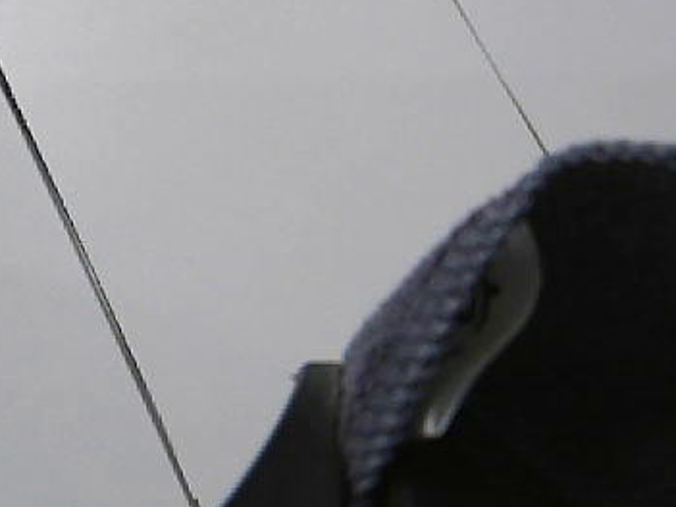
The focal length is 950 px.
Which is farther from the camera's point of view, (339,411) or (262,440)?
(262,440)

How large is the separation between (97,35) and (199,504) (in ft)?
1.137

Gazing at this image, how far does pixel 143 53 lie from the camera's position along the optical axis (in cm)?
71.1

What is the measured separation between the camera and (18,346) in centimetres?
65.3

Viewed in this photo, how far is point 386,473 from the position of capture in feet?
0.300

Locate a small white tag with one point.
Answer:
(482, 338)

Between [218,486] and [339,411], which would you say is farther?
[218,486]

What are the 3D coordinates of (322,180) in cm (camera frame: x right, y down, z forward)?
(-1.1, -5.4, 70.2)

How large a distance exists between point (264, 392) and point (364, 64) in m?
0.259

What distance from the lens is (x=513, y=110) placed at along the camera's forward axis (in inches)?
28.85

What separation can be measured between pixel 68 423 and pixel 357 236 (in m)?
0.234

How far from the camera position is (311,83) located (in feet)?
2.360

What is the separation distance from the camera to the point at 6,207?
0.673 meters

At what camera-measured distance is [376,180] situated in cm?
70.7

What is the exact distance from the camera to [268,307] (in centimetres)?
67.7

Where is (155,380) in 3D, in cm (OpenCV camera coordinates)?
(-12.4, 8.6, 65.7)

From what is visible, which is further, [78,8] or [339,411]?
[78,8]
